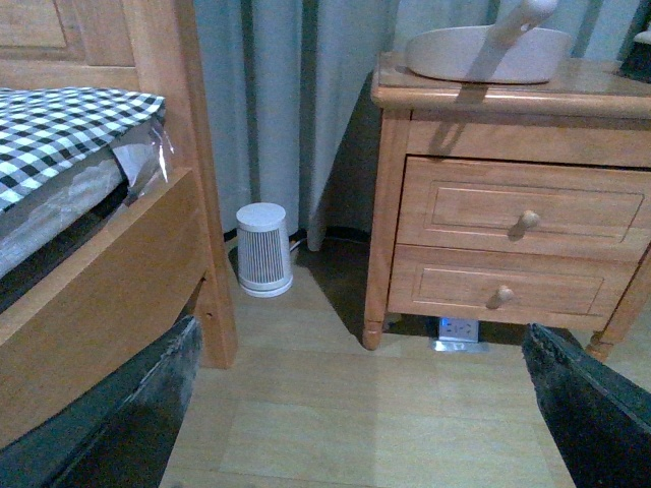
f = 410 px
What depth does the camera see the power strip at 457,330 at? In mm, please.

815 mm

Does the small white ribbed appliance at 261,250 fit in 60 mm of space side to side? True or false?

False

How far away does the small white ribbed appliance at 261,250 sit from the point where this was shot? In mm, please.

917 mm

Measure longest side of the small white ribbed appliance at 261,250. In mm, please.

227 mm

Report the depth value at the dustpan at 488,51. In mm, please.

517 mm

